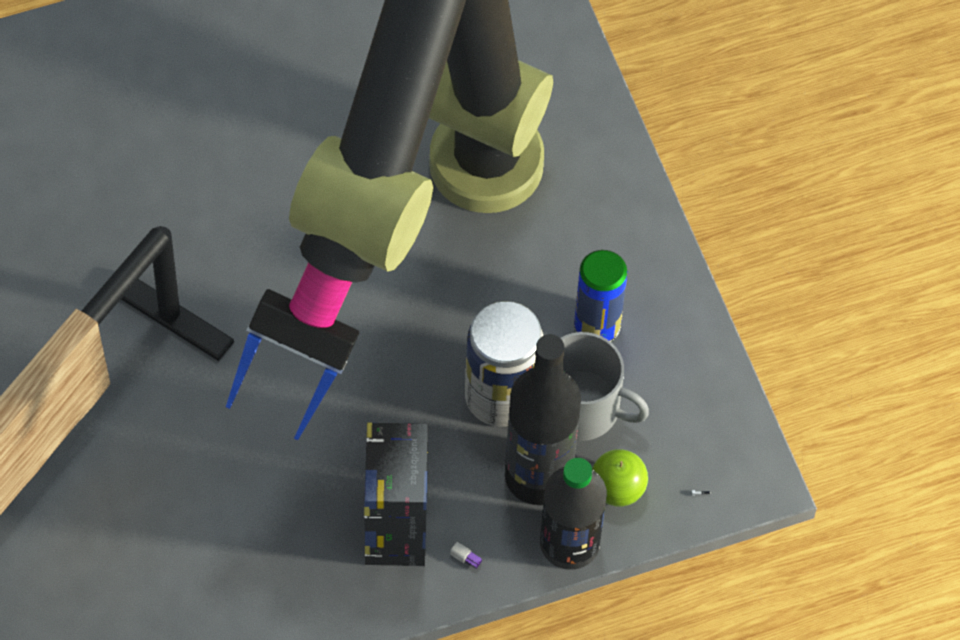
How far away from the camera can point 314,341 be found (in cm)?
341.3

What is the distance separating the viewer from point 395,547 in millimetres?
3623

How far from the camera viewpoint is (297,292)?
3402mm

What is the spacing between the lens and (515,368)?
363.2 cm

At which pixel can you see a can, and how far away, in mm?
(600,294), 3695 mm

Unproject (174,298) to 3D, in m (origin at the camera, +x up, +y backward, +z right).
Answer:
(0.024, -3.752, -0.343)

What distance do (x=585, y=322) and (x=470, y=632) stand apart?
3.245ft

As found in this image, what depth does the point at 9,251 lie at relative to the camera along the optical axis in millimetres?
3844

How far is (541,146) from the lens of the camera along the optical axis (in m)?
3.890

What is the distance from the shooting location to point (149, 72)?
156.14 inches

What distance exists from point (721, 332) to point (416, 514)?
47.6 cm

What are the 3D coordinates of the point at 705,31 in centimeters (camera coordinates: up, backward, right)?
(44.4, -513.4, 34.7)

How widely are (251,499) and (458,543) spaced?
0.777ft

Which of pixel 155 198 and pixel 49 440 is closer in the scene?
pixel 49 440

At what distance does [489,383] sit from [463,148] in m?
0.318

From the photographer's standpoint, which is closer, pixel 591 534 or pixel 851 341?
pixel 591 534

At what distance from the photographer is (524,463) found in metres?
3.624
